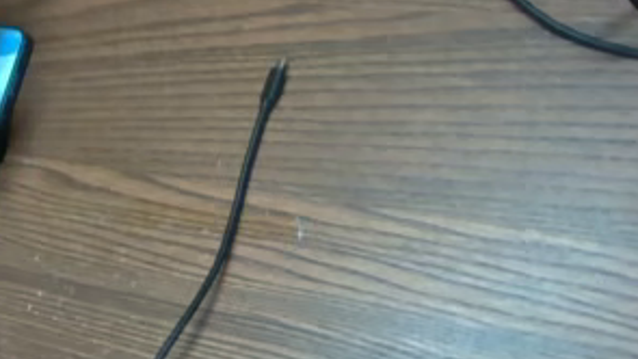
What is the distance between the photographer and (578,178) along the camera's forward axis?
1.213 ft

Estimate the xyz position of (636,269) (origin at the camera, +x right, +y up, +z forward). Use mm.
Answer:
(159, -45, 350)

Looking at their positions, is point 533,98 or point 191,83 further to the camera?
point 191,83

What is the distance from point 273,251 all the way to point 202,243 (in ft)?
0.147

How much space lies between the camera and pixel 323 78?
42.4cm

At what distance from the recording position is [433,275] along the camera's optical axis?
1.226 ft

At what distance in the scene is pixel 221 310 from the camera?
0.397m

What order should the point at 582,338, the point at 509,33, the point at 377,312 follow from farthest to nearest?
the point at 509,33, the point at 377,312, the point at 582,338

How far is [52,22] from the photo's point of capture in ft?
1.597

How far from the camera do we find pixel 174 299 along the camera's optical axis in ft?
1.333

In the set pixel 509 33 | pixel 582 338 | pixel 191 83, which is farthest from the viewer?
pixel 191 83

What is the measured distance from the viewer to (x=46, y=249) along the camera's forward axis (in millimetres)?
438

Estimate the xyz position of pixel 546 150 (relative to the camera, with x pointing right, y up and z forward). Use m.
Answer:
(0.121, 0.015, 0.379)

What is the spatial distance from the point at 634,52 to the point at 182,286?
0.916 feet

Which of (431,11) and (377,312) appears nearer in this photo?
(377,312)

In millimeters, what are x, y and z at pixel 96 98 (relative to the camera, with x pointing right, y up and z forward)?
(-144, 51, 460)

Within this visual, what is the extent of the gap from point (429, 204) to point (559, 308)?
0.087m

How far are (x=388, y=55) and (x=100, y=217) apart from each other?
20.0cm

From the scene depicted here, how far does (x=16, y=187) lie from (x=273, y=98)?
0.595ft

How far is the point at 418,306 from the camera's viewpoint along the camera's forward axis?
1.217 feet

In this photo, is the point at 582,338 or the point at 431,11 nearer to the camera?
the point at 582,338

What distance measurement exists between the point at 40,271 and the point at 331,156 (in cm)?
19.7

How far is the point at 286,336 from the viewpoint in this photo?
38.4 cm
